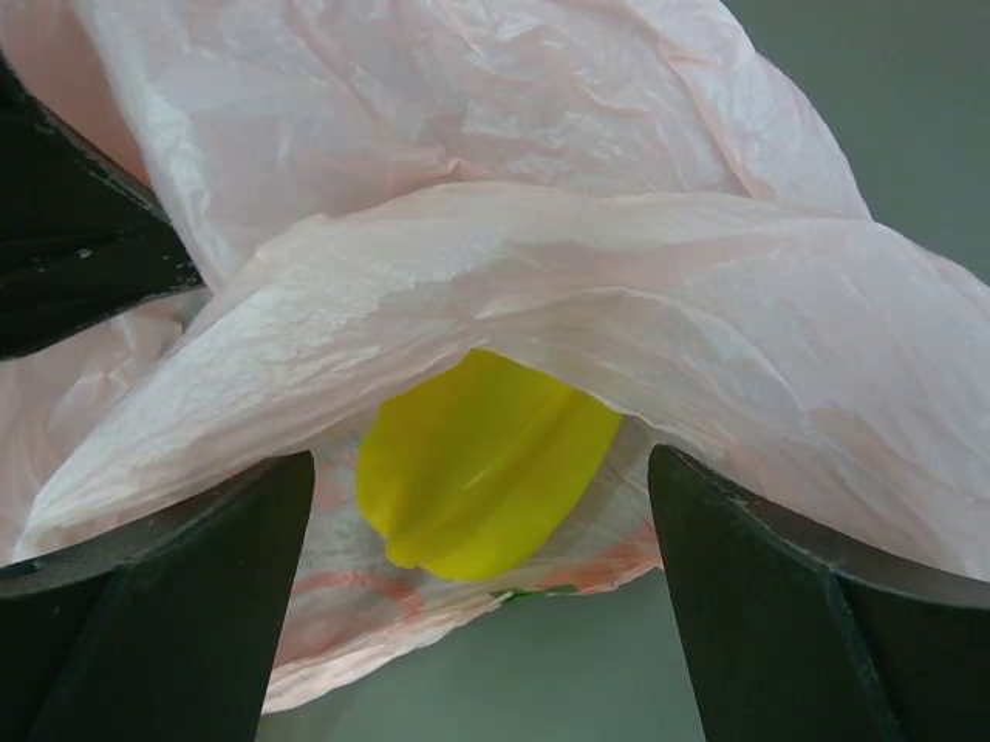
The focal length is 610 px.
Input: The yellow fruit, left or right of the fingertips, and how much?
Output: About 2 millimetres left, I think.
